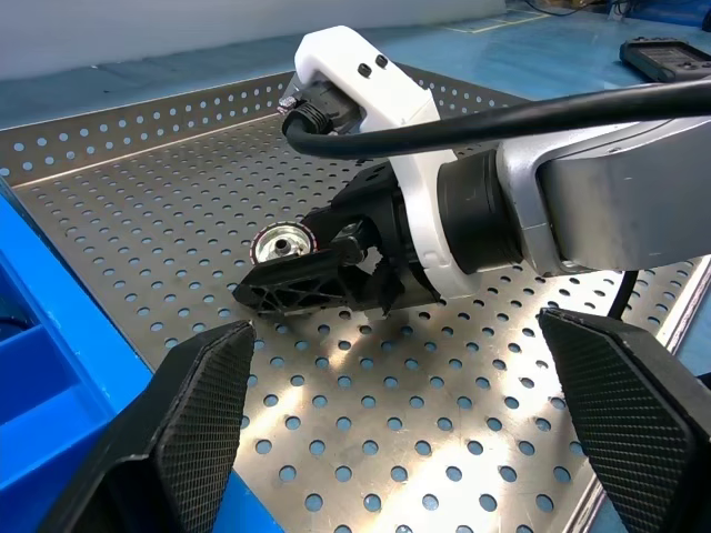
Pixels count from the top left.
Camera-wise, the spot at pixel [648, 124] or the spot at pixel [591, 312], which is closer?
The spot at pixel [648, 124]
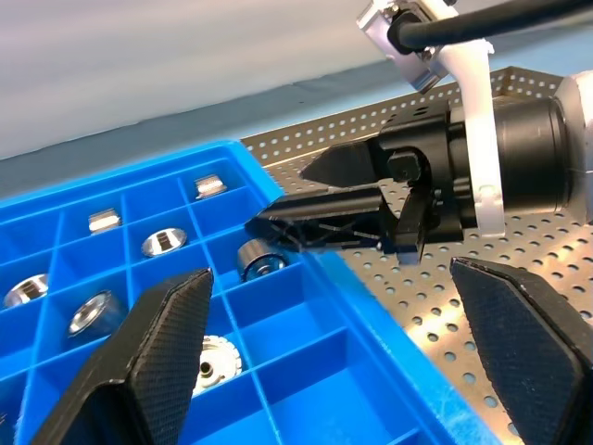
Camera-wise, the spot at pixel [545, 383] or the spot at pixel [532, 198], which is closer?
The spot at pixel [545, 383]
